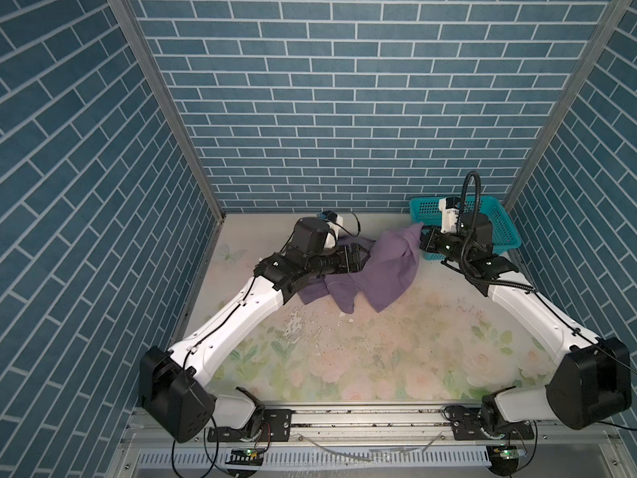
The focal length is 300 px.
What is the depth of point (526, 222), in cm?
111.9
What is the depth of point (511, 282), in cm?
54.7
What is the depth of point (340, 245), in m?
0.666
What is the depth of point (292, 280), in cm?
53.5
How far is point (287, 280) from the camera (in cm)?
52.1
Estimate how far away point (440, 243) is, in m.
0.723
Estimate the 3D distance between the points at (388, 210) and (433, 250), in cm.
54.0
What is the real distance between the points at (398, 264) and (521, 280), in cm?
41.2
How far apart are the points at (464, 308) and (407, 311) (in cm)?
18.7
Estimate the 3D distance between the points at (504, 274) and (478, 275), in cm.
4.8
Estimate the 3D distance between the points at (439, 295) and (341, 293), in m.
0.338
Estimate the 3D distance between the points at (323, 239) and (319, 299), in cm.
43.7
